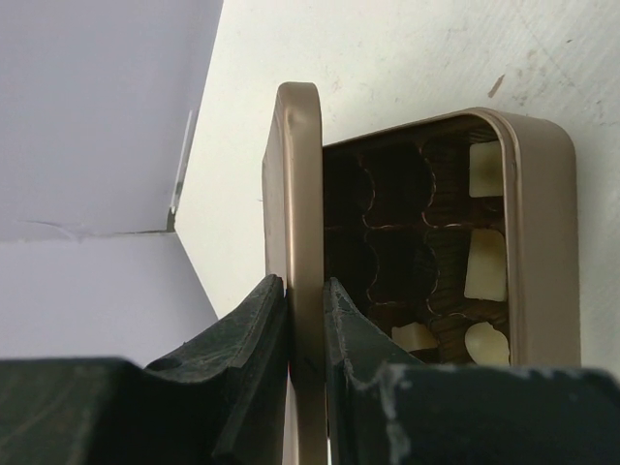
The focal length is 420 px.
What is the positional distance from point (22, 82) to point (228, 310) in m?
0.338

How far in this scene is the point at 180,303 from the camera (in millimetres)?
596

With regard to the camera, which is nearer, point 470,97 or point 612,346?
point 612,346

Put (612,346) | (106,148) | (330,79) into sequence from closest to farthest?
(612,346)
(330,79)
(106,148)

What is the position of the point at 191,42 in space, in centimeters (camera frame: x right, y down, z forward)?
(-14.6, -23.3, 51.8)

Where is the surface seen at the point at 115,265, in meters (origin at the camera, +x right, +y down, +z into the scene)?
(-0.280, 0.048, 0.607)

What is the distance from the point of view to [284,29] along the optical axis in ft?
1.225

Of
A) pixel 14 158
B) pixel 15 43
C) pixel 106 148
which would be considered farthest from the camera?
pixel 106 148

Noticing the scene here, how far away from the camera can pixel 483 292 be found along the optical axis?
20.3 centimetres

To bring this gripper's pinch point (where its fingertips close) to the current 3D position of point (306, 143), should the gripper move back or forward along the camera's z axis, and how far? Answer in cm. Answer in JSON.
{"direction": "back", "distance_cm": 2.1}

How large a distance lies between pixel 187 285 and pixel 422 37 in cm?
49.2

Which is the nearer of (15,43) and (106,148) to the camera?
(15,43)

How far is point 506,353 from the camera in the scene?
196mm

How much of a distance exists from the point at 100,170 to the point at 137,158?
0.164ft

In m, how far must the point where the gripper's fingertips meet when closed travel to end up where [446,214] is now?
0.093

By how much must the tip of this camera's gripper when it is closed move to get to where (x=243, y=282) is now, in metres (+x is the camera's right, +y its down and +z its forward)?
(-0.072, 0.037, 0.321)

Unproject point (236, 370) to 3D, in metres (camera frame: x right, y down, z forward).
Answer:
(-0.012, 0.023, 0.069)

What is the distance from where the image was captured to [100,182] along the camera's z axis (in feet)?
1.915

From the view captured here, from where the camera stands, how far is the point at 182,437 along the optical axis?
0.153ft

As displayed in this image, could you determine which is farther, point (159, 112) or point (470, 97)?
point (159, 112)

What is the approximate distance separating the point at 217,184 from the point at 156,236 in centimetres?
23.0

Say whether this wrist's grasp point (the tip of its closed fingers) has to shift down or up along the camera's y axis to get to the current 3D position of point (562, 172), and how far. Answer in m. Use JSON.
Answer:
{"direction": "up", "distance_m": 0.043}

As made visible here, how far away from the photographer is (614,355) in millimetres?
182

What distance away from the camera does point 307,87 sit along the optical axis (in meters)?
0.140

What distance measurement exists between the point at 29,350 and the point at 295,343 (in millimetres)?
480

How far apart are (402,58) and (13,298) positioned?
0.522 meters

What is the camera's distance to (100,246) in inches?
24.60
